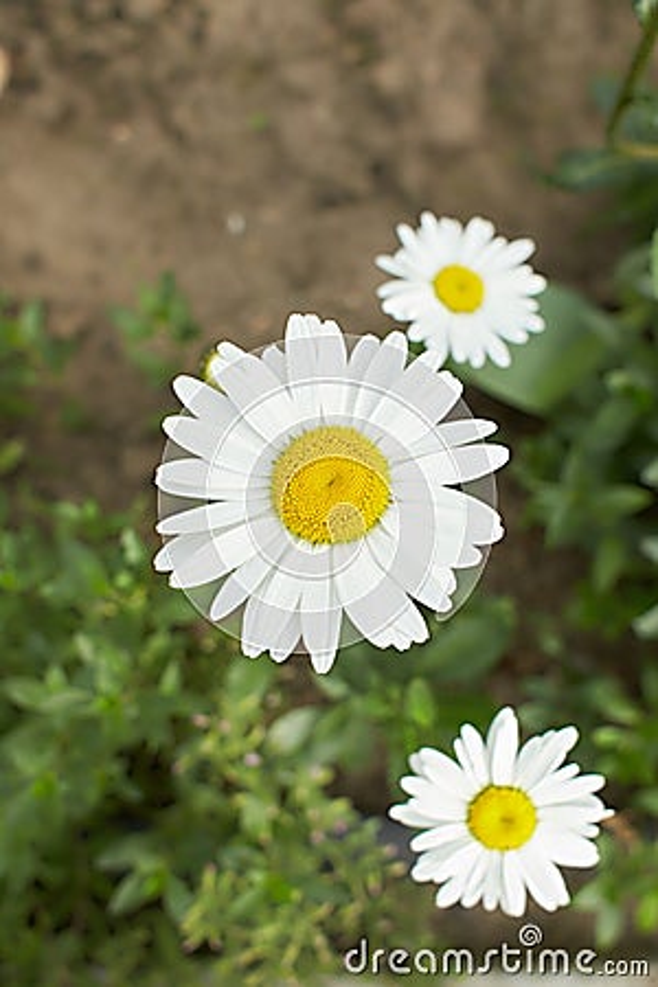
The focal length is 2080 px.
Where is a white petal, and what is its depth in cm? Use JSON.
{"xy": [202, 518], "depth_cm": 38.7}
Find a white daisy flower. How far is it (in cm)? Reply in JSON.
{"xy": [323, 492], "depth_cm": 38.1}
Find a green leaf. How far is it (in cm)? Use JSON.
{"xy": [549, 354], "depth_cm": 56.6}
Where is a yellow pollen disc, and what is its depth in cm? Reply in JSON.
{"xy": [330, 485], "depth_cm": 38.1}
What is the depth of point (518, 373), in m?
0.564
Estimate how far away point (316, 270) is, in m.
0.631
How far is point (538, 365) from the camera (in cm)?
56.5
